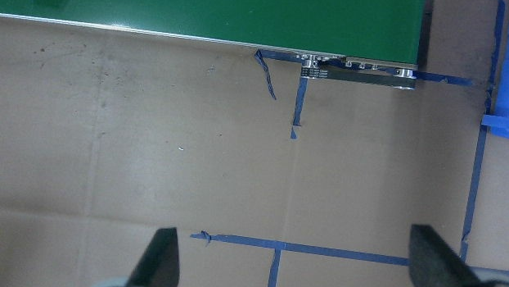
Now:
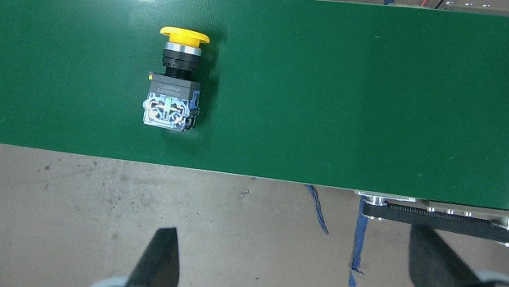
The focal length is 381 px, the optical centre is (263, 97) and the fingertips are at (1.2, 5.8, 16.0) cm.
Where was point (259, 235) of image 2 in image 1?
[222, 102]
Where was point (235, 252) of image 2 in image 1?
[202, 115]
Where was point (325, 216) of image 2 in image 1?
[273, 86]
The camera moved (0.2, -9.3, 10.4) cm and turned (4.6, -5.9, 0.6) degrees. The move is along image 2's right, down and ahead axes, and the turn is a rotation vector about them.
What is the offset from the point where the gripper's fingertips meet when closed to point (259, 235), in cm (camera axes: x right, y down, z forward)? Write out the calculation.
Match in image 1: (222, 102)
Lens distortion: small
Without the rotation = (222, 102) rotated by (-4.6, 5.9, -0.6) degrees = (262, 133)
Disparity in y = 133 − 235 = -102 px
Pixels from centre = 133 − 97 = 36 px
Depth = (focal length × move down − pixels from centre × move ahead) ÷ disparity = (381 × (-9.3) − 36 × 10.4) ÷ (-102) = (-3543.3 − 374.4) ÷ (-102) = -3917.7 ÷ (-102) = 38.4 cm
Right of the camera = (x − centre x) × depth ÷ focal length = (259 − 263) × 38.4 ÷ 381 = -0.4 cm
Down from the camera = (y − centre y) × depth ÷ focal length = (235 − 97) × 38.4 ÷ 381 = 13.9 cm
Offset = (right, down, depth) − fingertips = (-0.4, 13.9, 38.4) − (1.2, 5.8, 16.0) = (-1.6, 8.1, 22.4) cm
If I closed now, would that point be between the fingertips? no
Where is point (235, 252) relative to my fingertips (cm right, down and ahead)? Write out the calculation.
Match in image 1: (202, 115)
Lens distortion: small
Without the rotation = (202, 115) rotated by (-4.6, 5.9, -0.6) degrees = (242, 146)
Disparity in y = 146 − 252 = -106 px
Pixels from centre = 146 − 97 = 49 px
Depth = (focal length × move down − pixels from centre × move ahead) ÷ disparity = (381 × (-9.3) − 49 × 10.4) ÷ (-106) = (-3543.3 − 509.6) ÷ (-106) = -4052.9 ÷ (-106) = 38.2 cm
Right of the camera = (x − centre x) × depth ÷ focal length = (235 − 263) × 38.2 ÷ 381 = -2.8 cm
Down from the camera = (y − centre y) × depth ÷ focal length = (252 − 97) × 38.2 ÷ 381 = 15.5 cm
Offset = (right, down, depth) − fingertips = (-2.8, 15.5, 38.2) − (1.2, 5.8, 16.0) = (-4.0, 9.7, 22.2) cm
If I closed now, would that point be between the fingertips? no
